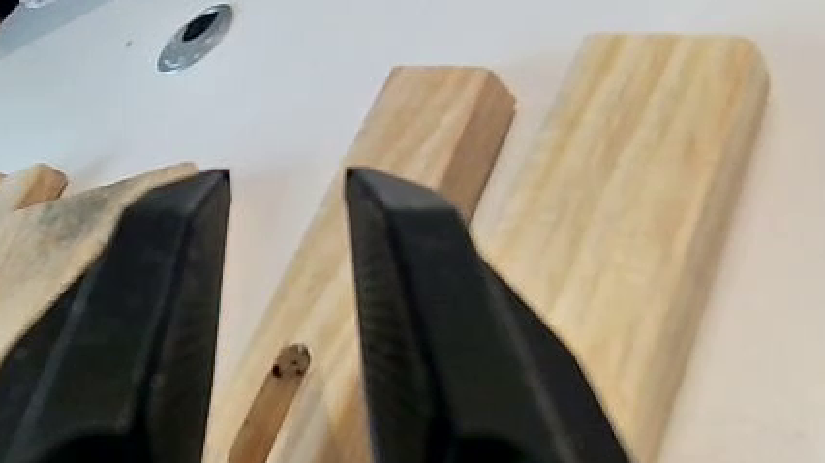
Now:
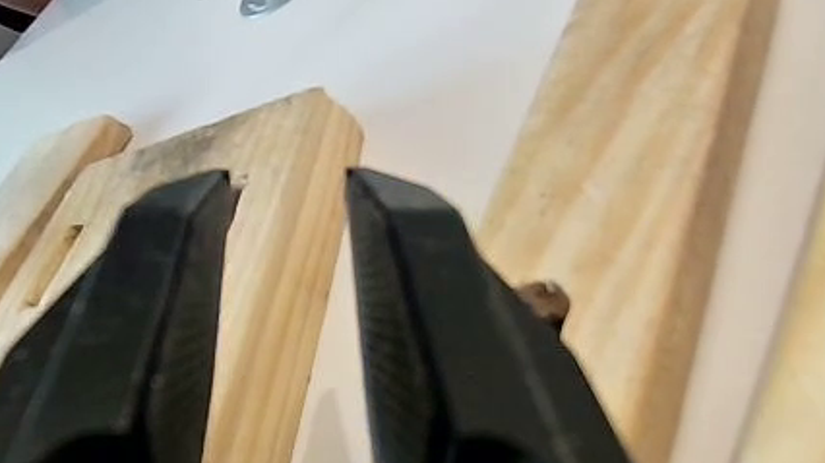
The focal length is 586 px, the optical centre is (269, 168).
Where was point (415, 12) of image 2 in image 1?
[287, 91]
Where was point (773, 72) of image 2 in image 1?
[500, 185]
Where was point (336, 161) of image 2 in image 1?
hidden
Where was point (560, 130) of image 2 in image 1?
[335, 231]
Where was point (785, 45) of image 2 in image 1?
[513, 162]
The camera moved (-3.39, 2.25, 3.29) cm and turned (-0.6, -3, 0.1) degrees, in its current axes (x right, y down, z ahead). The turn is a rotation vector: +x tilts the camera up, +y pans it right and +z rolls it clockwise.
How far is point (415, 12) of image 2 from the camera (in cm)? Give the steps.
Same point in image 1: (287, 91)
Lens distortion: small
Without the rotation = (287, 91) rotated by (0.6, 3, -0.1) degrees = (318, 84)
Shift in x = 318 - 415 = -97 px
Pixels from centre = 318 - 269 = 49 px
Depth = (focal length * move right - pixels from centre * move ahead) / shift = (586 * (-3.39) - 49 * 3.29) / (-97) = (-1986.54 - 161.21) / (-97) = -2147.75 / (-97) = 22.1 cm
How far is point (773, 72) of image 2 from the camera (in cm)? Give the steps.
Same point in image 1: (500, 185)
Lens distortion: small
Without the rotation = (500, 185) rotated by (0.6, 3, -0.1) degrees = (536, 179)
Shift in x = 536 - 773 = -237 px
Pixels from centre = 536 - 269 = 267 px
Depth = (focal length * move right - pixels from centre * move ahead) / shift = (586 * (-3.39) - 267 * 3.29) / (-237) = (-1986.54 - 878.43) / (-237) = -2864.97 / (-237) = 12.1 cm
